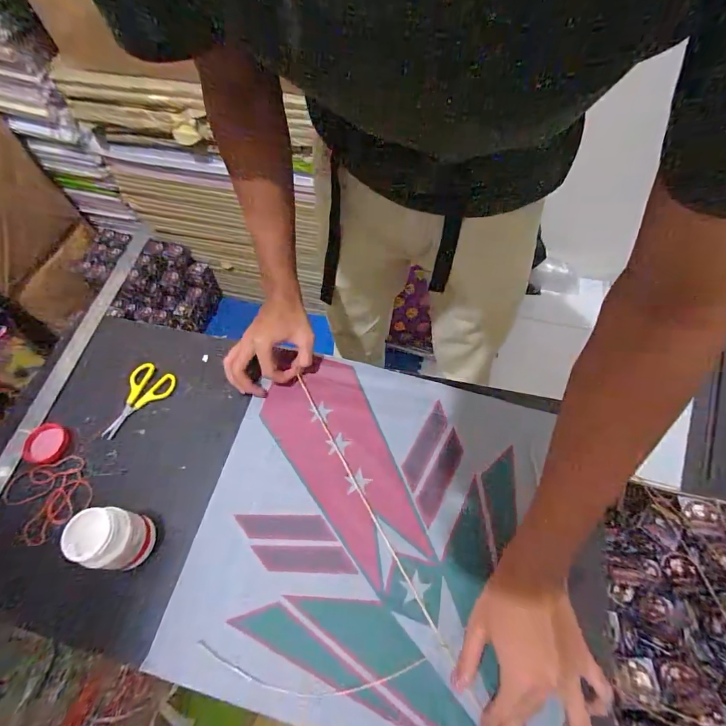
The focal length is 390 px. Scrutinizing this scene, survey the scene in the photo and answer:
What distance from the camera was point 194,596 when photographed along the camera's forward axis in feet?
1.387

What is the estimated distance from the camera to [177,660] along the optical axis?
39.7 cm

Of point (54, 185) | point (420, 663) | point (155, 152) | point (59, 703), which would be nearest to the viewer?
point (420, 663)

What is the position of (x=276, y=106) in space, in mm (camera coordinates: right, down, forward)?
(-97, -287, 440)

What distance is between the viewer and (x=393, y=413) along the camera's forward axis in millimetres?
524

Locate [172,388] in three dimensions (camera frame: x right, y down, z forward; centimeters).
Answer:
(-27.3, 3.6, 56.4)

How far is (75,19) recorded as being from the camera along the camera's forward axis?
32.19 inches

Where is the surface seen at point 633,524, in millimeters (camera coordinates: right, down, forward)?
(484, 288, 703)

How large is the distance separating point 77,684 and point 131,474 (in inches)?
15.82

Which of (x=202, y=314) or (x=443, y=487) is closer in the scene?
(x=443, y=487)

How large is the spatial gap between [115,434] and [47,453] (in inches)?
3.30

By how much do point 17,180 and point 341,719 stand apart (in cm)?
149.0

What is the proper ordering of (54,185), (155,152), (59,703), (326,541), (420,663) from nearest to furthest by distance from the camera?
1. (420,663)
2. (326,541)
3. (59,703)
4. (155,152)
5. (54,185)

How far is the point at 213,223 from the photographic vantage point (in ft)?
4.404

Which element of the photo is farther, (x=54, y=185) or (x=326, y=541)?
(x=54, y=185)

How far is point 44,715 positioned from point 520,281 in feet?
3.084

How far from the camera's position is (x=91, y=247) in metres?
1.328

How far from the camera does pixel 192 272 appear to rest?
1.367 m

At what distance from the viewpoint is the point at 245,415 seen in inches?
20.88

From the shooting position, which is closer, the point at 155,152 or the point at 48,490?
the point at 48,490

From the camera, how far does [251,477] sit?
49.0cm

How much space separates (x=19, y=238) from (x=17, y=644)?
42.98 inches

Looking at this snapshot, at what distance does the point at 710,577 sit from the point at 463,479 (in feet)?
1.675
